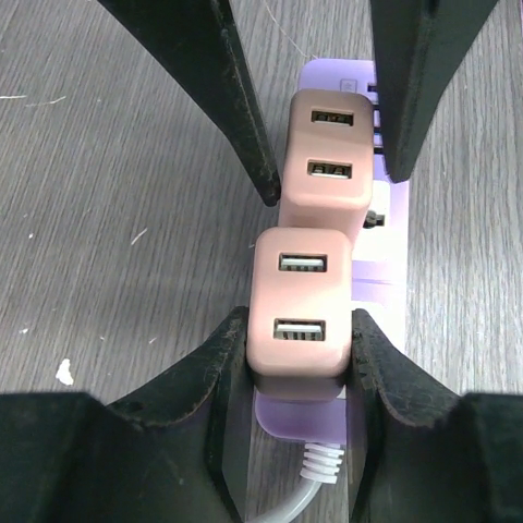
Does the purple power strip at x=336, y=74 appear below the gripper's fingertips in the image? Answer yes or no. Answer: No.
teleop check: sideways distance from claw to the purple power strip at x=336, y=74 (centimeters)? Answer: 1.6 cm right.
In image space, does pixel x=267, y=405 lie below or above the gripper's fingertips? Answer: Below.
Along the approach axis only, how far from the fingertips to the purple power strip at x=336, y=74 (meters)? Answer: 0.106 m.
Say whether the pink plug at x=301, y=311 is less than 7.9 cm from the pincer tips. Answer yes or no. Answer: Yes.
